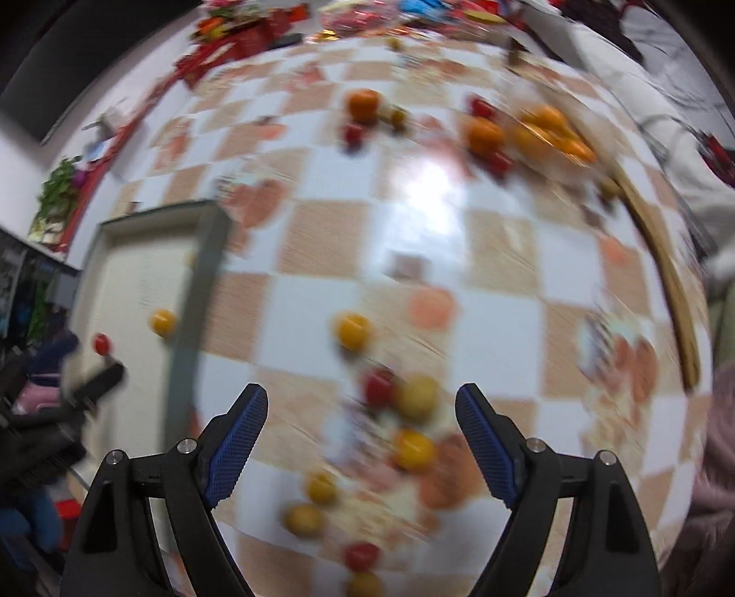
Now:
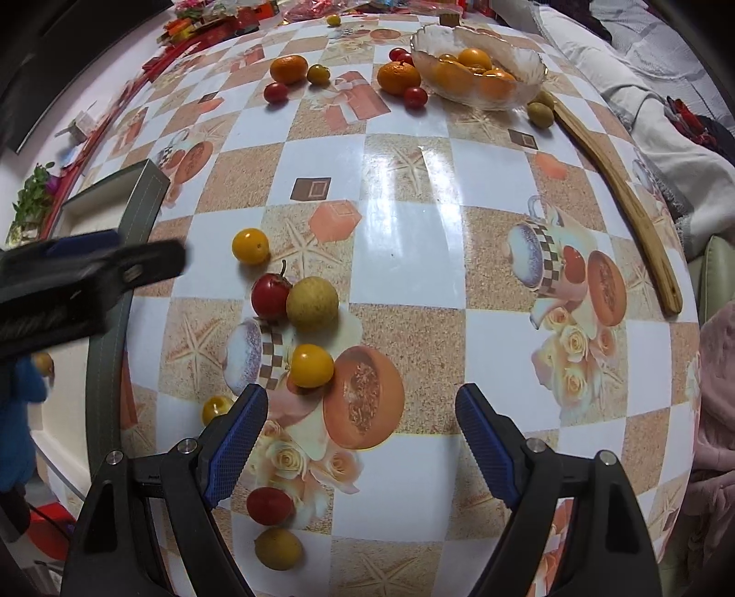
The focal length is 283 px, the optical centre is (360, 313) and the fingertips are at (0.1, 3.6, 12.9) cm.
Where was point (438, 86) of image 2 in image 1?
[520, 152]
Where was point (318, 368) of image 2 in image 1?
[422, 454]
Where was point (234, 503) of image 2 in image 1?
[321, 552]
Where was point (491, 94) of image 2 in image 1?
[570, 169]
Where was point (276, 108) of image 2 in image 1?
[352, 153]
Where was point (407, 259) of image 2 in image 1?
[495, 351]
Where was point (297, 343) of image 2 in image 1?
[403, 430]
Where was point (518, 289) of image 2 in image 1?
[577, 377]
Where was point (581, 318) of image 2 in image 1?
[620, 401]
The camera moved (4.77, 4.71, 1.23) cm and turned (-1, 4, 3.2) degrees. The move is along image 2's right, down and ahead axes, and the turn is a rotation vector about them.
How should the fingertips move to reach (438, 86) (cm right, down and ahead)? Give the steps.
Same point in image 1: (520, 152)
Lens distortion: too large to triangulate
Depth by eye: about 16.9 cm
Right of the camera: about 6.4 cm
Down from the camera: about -18.6 cm
From the fingertips = (right, down, depth) - fingertips = (6.4, -18.6, 16.9) - (0.1, 3.6, 12.9) = (6.3, -22.2, 4.0) cm
Between the fingers? no
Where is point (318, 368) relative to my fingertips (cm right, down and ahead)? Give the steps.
Same point in image 1: (422, 454)
Lens distortion: too large to triangulate
Depth by eye: about 13.0 cm
Right of the camera = (x - centre x) * depth / focal length = (318 - 360) * 13.0 / 283 = -1.9 cm
Down from the camera = (y - centre y) * depth / focal length = (368 - 313) * 13.0 / 283 = 2.5 cm
From the fingertips = (right, down, depth) - fingertips = (-1.9, 2.5, 13.0) - (0.1, 3.6, 12.9) = (-2.0, -1.1, 0.1) cm
Between the fingers? maybe
